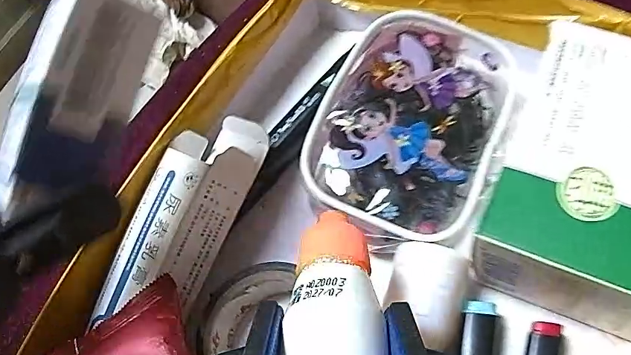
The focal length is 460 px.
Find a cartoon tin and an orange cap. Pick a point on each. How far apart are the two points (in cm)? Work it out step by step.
Cartoon tin: at (410, 128), depth ≈ 16.5 cm
Orange cap: at (335, 243), depth ≈ 12.8 cm
Gap in the image plane ≈ 4.8 cm
Depth gap = 16.5 − 12.8 = 3.7 cm
Straight-line distance = √(gap in the image plane² + depth gap²) = √(4.8² + 3.7²) = 6.1 cm
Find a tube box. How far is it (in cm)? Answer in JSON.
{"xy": [180, 210], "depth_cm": 17.9}
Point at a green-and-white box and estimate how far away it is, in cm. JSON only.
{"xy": [603, 189], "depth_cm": 11.9}
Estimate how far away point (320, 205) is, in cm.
16.9
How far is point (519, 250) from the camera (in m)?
0.121
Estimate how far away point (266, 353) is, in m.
0.097
